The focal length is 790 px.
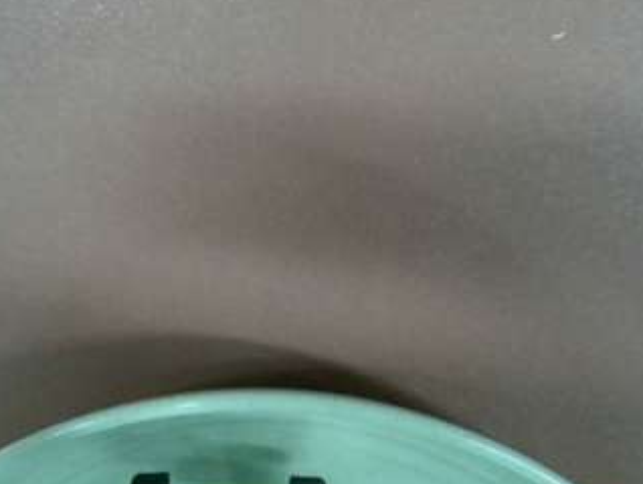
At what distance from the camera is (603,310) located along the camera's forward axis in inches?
6.57

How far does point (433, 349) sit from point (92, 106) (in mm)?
86

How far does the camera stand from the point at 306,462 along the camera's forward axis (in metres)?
0.17

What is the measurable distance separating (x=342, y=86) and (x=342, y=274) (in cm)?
3.8

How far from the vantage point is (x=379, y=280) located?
0.538ft

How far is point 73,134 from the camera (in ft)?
0.51

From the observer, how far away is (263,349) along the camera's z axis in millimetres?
167

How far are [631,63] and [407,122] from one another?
44 mm

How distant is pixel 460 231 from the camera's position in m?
0.16

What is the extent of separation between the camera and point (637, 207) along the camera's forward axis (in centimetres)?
16.2

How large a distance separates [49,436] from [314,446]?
5.5cm

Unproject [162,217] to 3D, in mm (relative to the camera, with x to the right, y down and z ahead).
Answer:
(-33, -5, 160)

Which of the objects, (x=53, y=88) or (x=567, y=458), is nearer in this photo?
(x=53, y=88)

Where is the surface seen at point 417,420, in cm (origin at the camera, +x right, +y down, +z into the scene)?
(1.7, 3.2, 14.0)

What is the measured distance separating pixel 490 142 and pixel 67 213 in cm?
8.7

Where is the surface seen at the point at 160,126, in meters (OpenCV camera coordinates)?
(-0.032, -0.023, 0.156)

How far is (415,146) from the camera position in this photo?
0.518ft

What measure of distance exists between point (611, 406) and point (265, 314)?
77 millimetres

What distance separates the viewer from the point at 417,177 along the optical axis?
0.16 metres
